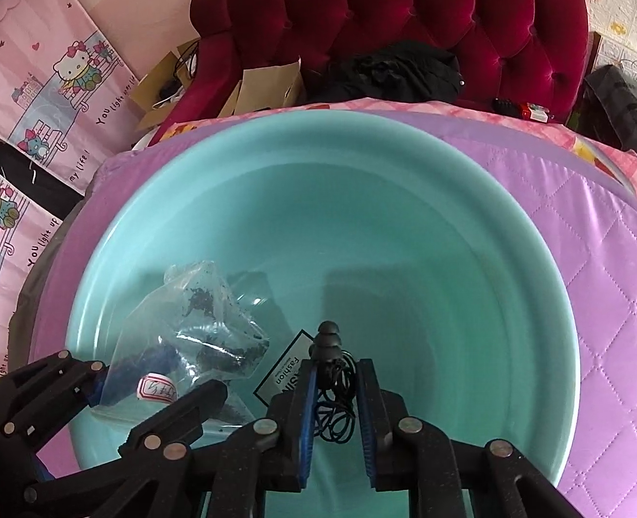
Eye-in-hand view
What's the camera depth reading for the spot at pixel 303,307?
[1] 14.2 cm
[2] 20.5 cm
2
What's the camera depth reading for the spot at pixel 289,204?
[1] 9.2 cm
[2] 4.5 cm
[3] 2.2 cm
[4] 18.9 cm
4
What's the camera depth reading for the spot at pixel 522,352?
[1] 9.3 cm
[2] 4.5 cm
1
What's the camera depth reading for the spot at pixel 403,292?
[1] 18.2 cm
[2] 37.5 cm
1
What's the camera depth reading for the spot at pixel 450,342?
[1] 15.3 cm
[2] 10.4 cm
1
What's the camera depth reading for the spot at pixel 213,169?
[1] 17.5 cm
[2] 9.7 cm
1
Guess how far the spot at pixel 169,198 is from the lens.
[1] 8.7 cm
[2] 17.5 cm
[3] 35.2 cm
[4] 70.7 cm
2
